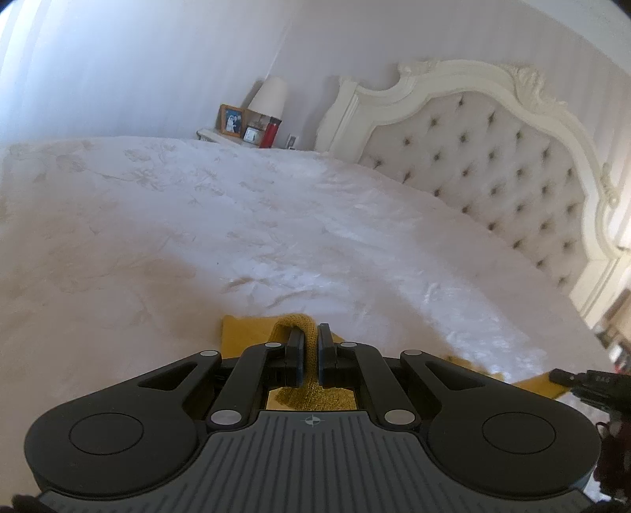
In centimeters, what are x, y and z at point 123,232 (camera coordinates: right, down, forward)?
(-23.4, -4.0, 29.9)

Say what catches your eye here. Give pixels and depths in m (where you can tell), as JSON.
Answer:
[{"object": "tufted headboard", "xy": [493, 158], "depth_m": 1.019}, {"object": "small mustard-yellow knitted garment", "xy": [312, 397]}, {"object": "bed", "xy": [276, 221], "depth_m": 0.506}, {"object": "nightstand lamp", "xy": [269, 95], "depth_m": 1.306}]

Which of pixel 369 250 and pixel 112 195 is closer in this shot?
pixel 112 195

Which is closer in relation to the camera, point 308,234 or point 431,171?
point 308,234

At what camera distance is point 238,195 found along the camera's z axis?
52.5 cm

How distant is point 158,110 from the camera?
103.4 cm

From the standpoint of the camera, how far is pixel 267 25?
1.162 m

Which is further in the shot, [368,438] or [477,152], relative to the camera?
[477,152]

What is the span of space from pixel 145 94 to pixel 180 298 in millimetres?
1166

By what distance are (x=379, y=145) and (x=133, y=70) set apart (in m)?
1.149

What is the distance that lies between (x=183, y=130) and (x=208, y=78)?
288mm

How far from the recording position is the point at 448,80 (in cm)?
101.7

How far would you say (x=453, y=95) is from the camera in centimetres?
103.2

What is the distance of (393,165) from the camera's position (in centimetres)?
124.3

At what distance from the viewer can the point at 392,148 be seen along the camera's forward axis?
1.229 m

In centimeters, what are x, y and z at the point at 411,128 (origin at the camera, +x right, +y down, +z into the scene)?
(43.4, -62.1, 116.7)

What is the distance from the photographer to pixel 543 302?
0.772 metres

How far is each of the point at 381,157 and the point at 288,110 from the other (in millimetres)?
593
